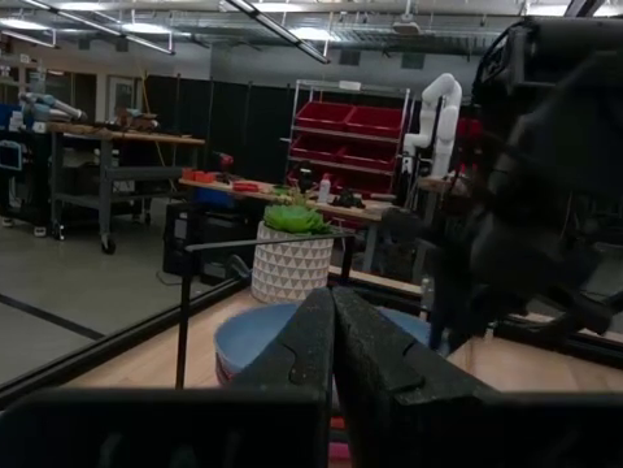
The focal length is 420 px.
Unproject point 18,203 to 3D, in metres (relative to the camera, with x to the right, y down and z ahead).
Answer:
(-2.383, -0.248, 3.318)

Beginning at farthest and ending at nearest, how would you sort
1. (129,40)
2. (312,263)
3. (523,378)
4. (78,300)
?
(129,40), (78,300), (312,263), (523,378)

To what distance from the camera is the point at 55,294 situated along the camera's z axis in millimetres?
2358

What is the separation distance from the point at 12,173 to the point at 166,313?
3.533 metres

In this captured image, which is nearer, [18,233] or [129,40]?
[18,233]

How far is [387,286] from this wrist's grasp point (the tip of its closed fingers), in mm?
710

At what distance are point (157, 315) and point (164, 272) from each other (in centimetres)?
257.2

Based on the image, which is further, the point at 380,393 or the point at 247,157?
the point at 247,157

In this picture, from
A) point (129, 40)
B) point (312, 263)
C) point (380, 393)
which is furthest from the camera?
point (129, 40)

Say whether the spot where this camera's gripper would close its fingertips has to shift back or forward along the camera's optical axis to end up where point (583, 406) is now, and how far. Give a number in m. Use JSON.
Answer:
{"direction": "back", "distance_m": 0.074}

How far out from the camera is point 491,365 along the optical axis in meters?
0.586

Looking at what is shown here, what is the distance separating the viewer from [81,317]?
7.067ft

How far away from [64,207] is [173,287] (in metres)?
1.403

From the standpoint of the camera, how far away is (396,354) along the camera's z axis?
69 millimetres

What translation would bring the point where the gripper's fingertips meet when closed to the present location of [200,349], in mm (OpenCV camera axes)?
(-146, 124, 410)

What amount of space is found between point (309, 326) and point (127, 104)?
204.47 inches

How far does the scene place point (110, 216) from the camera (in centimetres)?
354.9

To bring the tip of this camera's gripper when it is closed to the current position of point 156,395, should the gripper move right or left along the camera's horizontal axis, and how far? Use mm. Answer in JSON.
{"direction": "left", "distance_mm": 20}

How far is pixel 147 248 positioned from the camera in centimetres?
344.5

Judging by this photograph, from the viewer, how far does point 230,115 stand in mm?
4089

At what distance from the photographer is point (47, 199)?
129.31 inches

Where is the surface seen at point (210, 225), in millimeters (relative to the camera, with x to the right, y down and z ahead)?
(-675, -56, 2789)

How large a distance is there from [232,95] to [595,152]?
13.740ft

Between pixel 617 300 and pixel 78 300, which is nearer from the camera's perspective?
pixel 617 300

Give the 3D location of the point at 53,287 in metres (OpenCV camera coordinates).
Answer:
(-1.545, 0.323, 2.449)

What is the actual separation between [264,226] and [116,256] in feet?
9.310

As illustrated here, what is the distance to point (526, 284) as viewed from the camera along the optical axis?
278 millimetres
